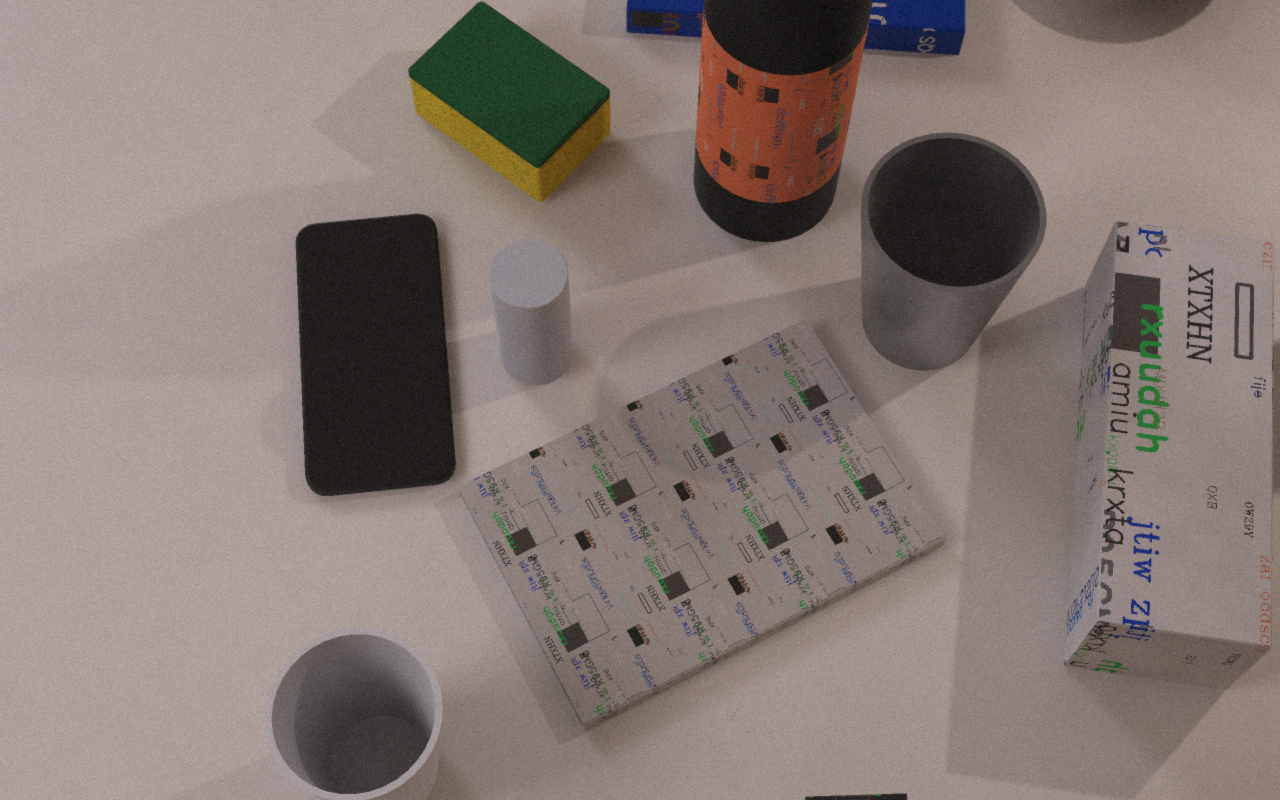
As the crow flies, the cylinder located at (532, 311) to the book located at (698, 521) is 5 inches.
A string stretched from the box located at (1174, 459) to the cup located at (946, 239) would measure 7 inches.
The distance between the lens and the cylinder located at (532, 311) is 33 inches.
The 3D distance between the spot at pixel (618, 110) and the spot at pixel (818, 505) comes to 10 inches.
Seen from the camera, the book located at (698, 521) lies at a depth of 35 inches.
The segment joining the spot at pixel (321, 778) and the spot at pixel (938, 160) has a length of 16 inches.
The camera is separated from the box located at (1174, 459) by 33 inches.
